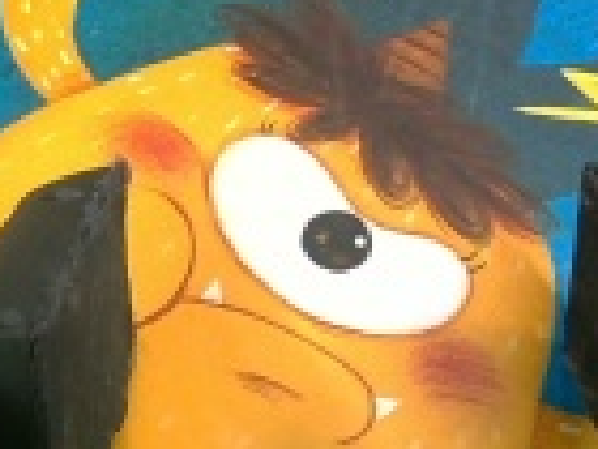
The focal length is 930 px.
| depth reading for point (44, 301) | 7.0 cm |
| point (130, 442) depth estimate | 10.3 cm |
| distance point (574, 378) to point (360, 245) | 2.9 cm |
